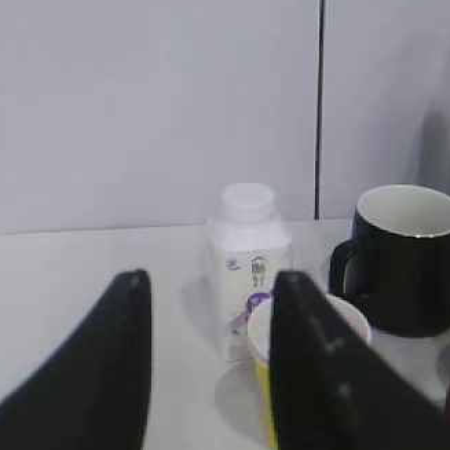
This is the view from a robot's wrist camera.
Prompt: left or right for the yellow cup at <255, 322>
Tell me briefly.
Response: From what I can see, right.

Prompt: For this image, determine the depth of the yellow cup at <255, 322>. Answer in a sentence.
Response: That's 42.5 centimeters.

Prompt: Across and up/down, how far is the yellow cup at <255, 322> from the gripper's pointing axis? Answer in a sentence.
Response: It's 3.5 centimeters to the right and 18.5 centimeters down in the gripper's frame.

